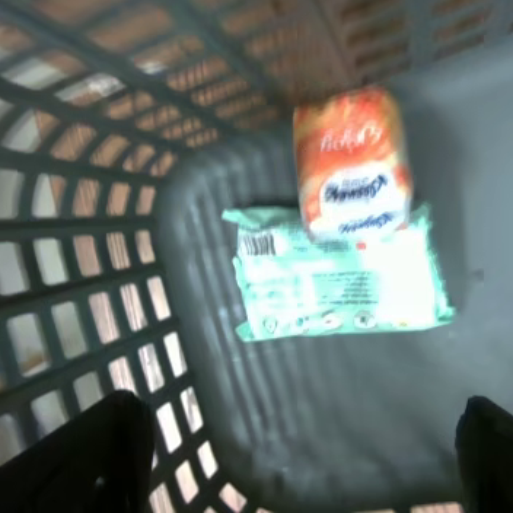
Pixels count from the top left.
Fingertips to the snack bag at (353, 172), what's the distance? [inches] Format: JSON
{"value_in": 5.9}
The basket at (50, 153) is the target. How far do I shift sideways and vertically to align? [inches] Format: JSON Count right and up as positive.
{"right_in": -4.3, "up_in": 0.8}
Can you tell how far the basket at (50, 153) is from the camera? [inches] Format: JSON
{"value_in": 8.2}
